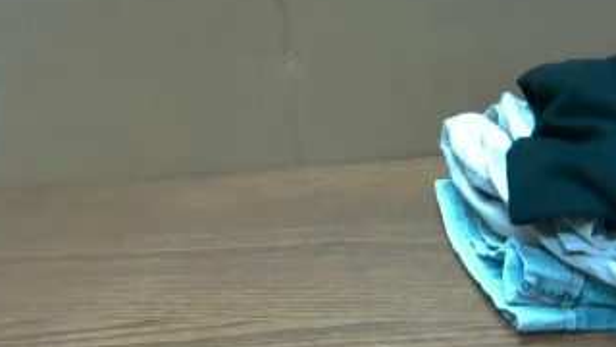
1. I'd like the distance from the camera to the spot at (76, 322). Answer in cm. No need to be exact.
45 cm
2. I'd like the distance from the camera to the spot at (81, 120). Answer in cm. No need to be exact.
66 cm
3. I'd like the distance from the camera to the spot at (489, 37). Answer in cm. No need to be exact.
56 cm
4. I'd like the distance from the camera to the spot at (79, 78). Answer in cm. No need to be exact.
63 cm
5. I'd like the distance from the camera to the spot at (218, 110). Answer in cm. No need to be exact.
63 cm
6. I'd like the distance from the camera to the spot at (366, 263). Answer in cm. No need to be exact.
47 cm
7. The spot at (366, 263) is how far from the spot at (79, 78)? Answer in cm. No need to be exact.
36 cm
